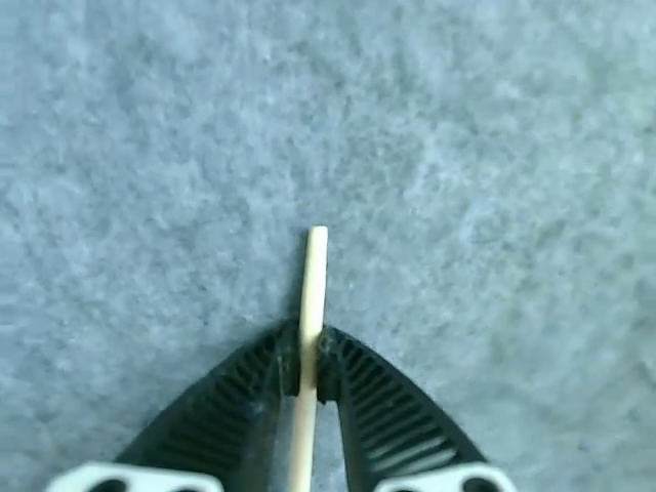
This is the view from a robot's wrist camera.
1. Which is farther out, the spot at pixel (x=603, y=438) or the spot at pixel (x=289, y=105)?
spot at pixel (x=603, y=438)
2. Looking at this photo, would you say the spot at pixel (x=146, y=455) is nearer to the camera than the spot at pixel (x=561, y=421)?
Yes.
3. What's the camera depth reading for the chopstick located at (x=314, y=277) in centimetres? Number only.
11.5
4. Between the spot at pixel (x=289, y=105) and the spot at pixel (x=561, y=421), how far is it in centimetres? Number only.
11.3
